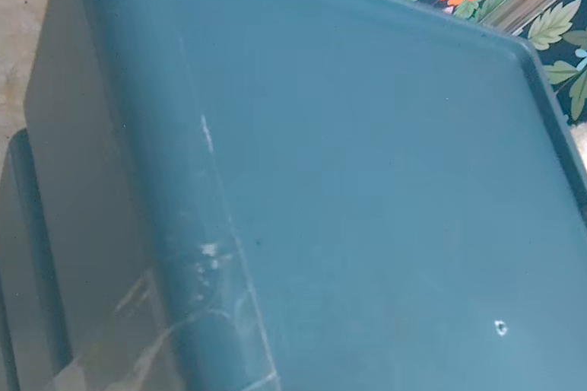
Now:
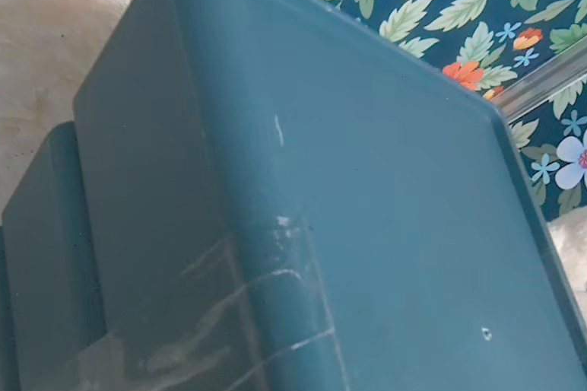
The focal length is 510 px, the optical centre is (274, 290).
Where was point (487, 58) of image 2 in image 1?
out of view
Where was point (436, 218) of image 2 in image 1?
[412, 171]
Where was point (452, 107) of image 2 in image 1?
[436, 21]
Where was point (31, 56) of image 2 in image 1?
out of view
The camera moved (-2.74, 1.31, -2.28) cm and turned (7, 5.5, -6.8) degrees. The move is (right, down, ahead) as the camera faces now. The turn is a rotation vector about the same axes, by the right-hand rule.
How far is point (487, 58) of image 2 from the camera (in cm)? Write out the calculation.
In image 1: out of view, so can't triangulate
Depth ≈ 68.1 cm
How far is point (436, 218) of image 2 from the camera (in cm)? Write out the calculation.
In image 1: (412, 171)
Lens distortion: small, but non-square pixels can throw off triangulation
Depth ≈ 17.0 cm
